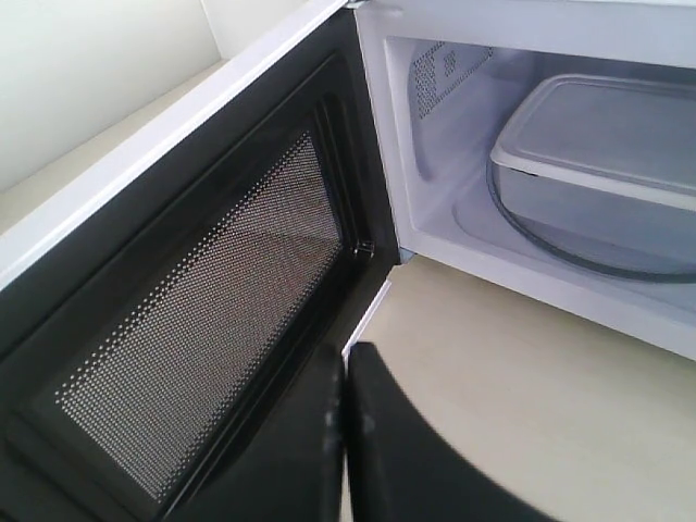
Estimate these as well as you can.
Q: depth from camera for the container at pixel (x=609, y=140)
Measure in meters. A rough figure will do. Answer in JSON.
A: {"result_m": 0.39}
Q: The container at pixel (x=609, y=140) from pixel (x=375, y=302), distance? Measure in meters. A rough figure will do. Answer in JSON.
A: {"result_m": 0.22}
Q: What distance is pixel (x=684, y=100) from the camera at? Measure in meters. A rough figure will do. Answer in JSON.
A: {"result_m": 0.40}
Q: Tell me the distance from the viewpoint to pixel (x=199, y=156). Measure in meters. A rough figure will do. Answer in JSON.
A: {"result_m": 0.27}
Q: Depth-wise, pixel (x=149, y=273) or pixel (x=597, y=78): which comes first? Answer in JSON.
A: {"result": "pixel (x=149, y=273)"}
Q: Can you tell how far pixel (x=375, y=302) is from the camera? Measure in meters. A rough figure will do. Answer in JSON.
A: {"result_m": 0.48}
Q: Guess how far pixel (x=30, y=306) is from the lens. Measure in meters. A rough figure will do. Answer in JSON.
A: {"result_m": 0.21}
